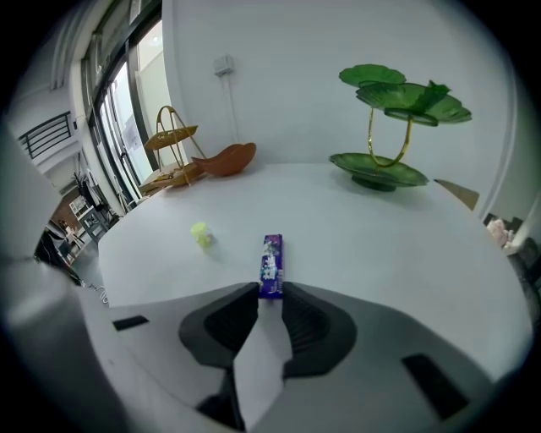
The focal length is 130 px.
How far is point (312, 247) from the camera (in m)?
0.151
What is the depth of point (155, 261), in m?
0.158
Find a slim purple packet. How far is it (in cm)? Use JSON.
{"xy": [271, 276], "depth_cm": 11.5}
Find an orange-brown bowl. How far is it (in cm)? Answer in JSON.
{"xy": [235, 156], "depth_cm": 36.2}
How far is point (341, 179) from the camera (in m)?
0.299
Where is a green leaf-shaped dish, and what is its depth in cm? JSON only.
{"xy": [359, 166], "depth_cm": 31.6}
